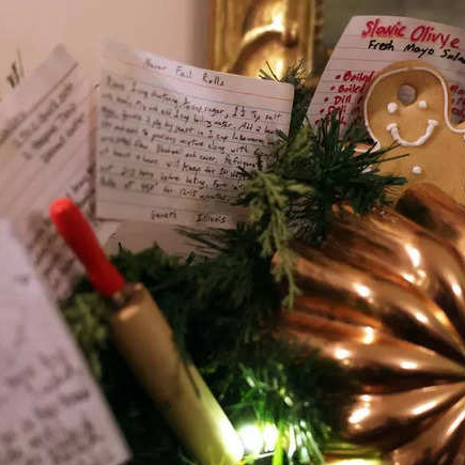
Input: In the real world, how wide is the lined notebook paper at [181, 137]? Use a full sentence.
Output: The real-world width of the lined notebook paper at [181, 137] is close to 0.123m.
Input: Distance of the lined notebook paper at [181, 137] from the lens? Use a full sentence.
Output: From the lens, the lined notebook paper at [181, 137] is about 0.552m away.
